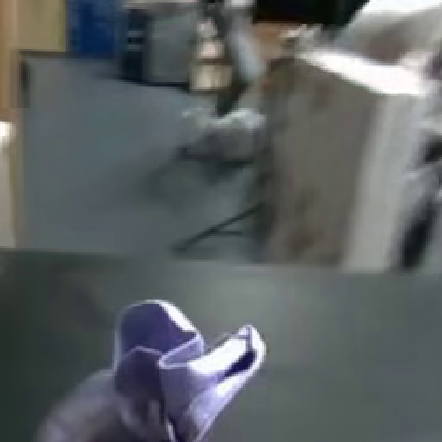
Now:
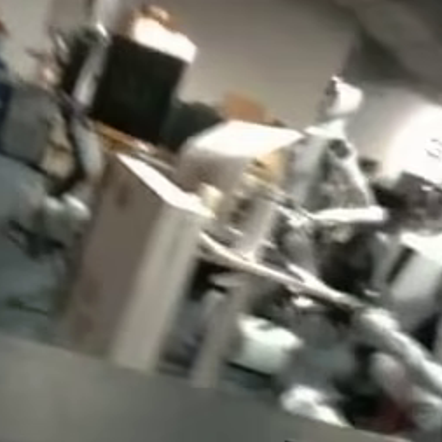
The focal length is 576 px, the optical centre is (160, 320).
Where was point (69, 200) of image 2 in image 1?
[237, 114]
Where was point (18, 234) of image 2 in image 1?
[193, 163]
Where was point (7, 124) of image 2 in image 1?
[152, 54]
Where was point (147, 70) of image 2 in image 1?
out of view
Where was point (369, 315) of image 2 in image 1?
out of view
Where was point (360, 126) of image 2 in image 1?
out of view
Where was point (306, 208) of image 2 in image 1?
out of view
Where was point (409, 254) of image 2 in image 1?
out of view
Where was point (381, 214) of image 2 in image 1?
out of view
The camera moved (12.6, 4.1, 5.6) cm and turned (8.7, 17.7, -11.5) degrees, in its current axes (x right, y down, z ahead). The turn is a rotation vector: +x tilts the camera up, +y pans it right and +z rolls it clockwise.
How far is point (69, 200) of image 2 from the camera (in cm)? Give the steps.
Same point in image 1: (237, 114)
Lens distortion: small
Without the rotation = (237, 114) rotated by (-8.7, -17.7, 11.5) degrees = (89, 210)
Disparity in x = 89 - 69 = 20 px
Pixels from centre = 89 - 160 = -71 px
Depth = (focal length × move right - pixels from centre × move ahead) / disparity = (576 × 12.6 - (-71) × 5.6) / 20 = (7257.6 - (-397.6)) / 20 = 7655.2 / 20 = 382.8 cm
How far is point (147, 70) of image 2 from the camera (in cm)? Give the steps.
Same point in image 1: out of view, so can't triangulate
Estimated depth ≈ 207.4 cm
